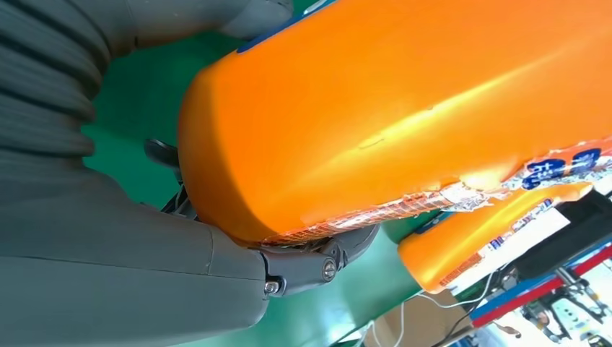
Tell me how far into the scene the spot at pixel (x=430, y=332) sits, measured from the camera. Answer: 727 mm.
